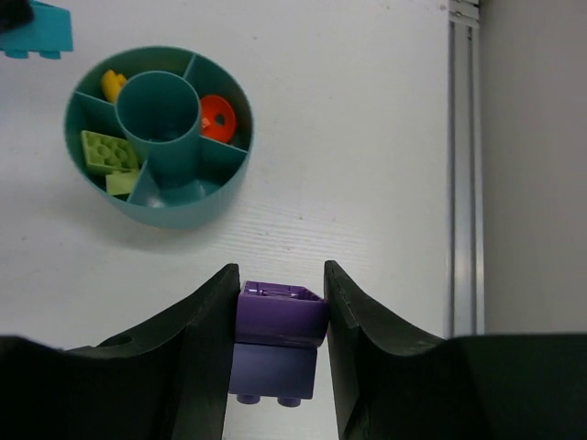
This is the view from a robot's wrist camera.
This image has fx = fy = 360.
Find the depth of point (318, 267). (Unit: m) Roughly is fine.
About 0.39 meters
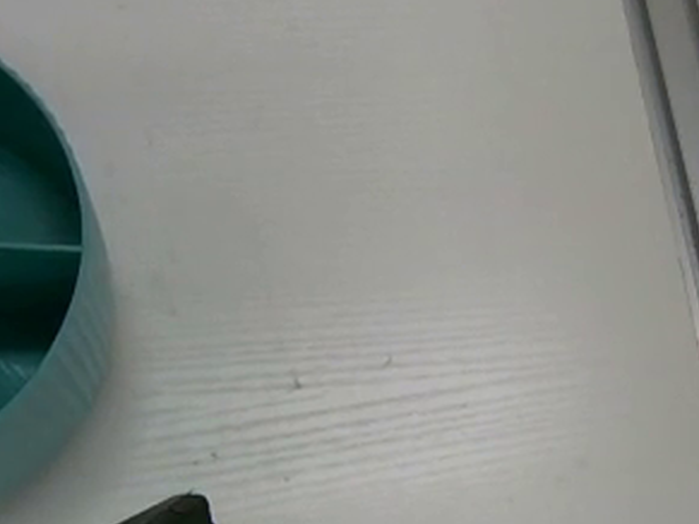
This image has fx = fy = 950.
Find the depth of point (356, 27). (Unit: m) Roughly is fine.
About 0.44 meters
